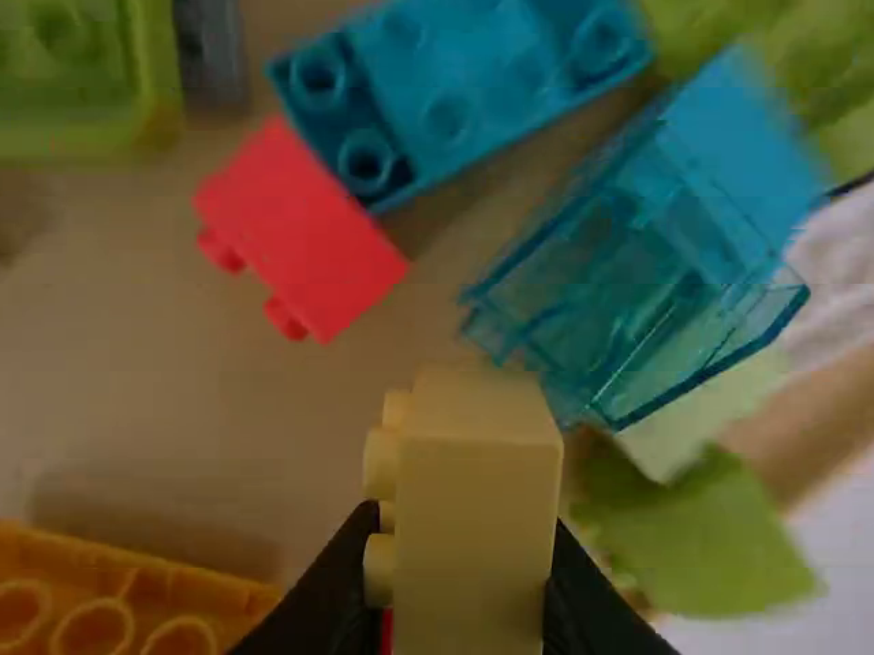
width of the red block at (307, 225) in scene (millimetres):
17
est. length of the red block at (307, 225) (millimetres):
28
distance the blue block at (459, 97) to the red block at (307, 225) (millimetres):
33
